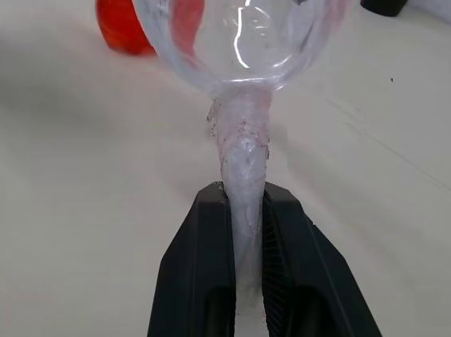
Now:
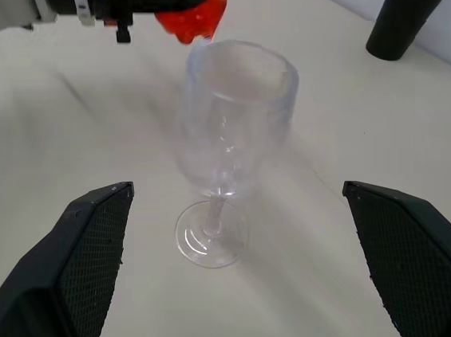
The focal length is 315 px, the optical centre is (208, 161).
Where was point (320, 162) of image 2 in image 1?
[358, 117]
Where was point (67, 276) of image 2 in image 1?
on the gripper
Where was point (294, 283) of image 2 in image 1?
[381, 283]
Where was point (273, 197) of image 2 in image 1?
[313, 161]
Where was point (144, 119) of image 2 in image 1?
[111, 66]
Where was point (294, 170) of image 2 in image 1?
[330, 127]
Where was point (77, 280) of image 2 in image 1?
on the gripper
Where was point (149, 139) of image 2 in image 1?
[121, 89]
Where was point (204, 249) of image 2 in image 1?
hidden
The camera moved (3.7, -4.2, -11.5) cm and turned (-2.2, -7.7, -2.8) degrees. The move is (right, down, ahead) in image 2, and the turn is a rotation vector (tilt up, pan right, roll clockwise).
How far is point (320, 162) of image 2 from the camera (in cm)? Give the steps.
Same point in image 1: (358, 117)
Lens distortion: small
With the camera's turn undone = (358, 117) rotated by (2.2, 7.7, 2.8) degrees = (417, 110)
Shift in x = 417 − 320 = 97 px
Pixels from centre = 417 − 208 = 209 px
Depth = (focal length × move right − pixels from centre × move ahead) / shift = (315 × 3.7 − 209 × (-11.5)) / 97 = (1165.5 − (-2403.5)) / 97 = 3569 / 97 = 36.8 cm
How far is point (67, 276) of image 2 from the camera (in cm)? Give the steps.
Same point in image 1: it moves with the camera, so can't triangulate
Depth by eye ≈ 6.0 cm
